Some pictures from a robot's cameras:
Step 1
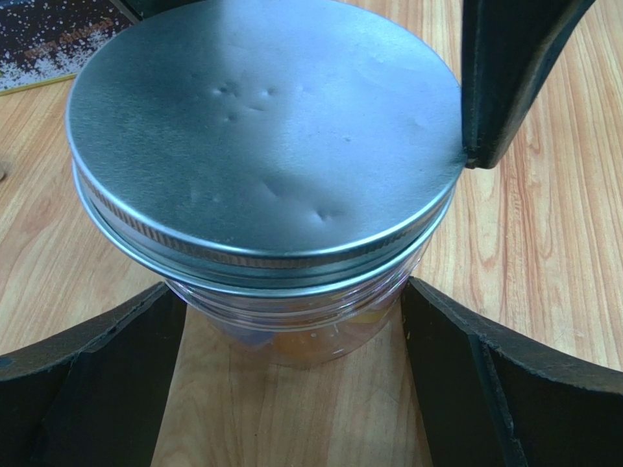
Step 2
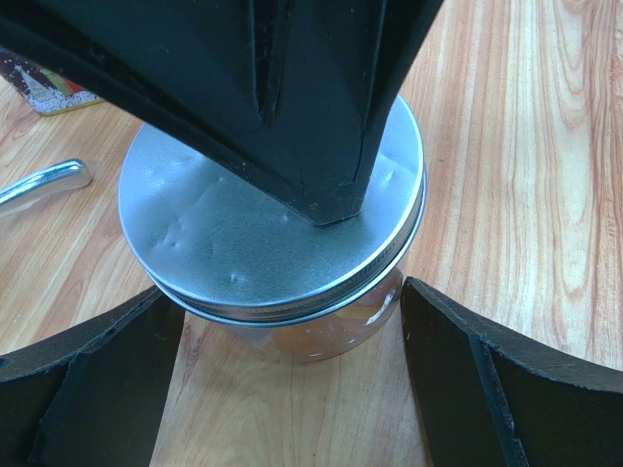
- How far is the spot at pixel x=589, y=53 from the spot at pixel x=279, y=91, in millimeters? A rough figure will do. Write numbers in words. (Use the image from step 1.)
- two hundred millimetres
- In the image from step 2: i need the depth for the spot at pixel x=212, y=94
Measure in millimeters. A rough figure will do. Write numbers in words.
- sixty-one millimetres
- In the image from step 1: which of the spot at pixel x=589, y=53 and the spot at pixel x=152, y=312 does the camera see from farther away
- the spot at pixel x=589, y=53
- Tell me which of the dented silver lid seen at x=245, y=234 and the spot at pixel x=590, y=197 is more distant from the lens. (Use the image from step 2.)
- the spot at pixel x=590, y=197
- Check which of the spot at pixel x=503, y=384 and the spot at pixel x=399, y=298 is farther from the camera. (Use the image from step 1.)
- the spot at pixel x=399, y=298
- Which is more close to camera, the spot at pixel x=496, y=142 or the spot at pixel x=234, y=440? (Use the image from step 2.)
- the spot at pixel x=234, y=440
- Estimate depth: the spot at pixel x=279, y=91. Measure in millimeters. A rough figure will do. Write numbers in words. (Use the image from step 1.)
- eighty-six millimetres
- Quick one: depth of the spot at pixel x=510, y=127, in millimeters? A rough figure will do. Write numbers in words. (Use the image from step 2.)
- one hundred eighty-five millimetres
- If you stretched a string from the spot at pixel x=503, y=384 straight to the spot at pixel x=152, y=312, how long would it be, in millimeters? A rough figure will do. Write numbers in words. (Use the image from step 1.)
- eighty-five millimetres
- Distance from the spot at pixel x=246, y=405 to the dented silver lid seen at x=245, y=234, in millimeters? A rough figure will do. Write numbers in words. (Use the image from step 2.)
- seventy-six millimetres
